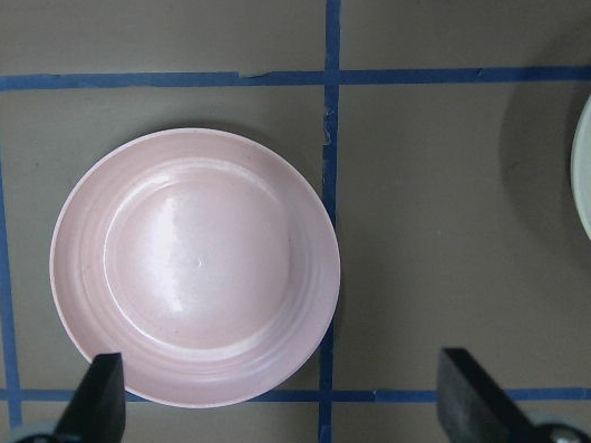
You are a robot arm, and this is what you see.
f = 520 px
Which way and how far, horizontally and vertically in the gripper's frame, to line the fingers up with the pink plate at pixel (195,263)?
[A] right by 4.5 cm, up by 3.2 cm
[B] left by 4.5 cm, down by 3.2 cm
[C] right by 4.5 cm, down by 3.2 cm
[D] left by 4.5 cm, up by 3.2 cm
[B]
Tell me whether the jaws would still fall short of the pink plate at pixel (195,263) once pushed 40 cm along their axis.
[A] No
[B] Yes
[A]
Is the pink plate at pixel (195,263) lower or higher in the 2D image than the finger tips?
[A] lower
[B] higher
[B]
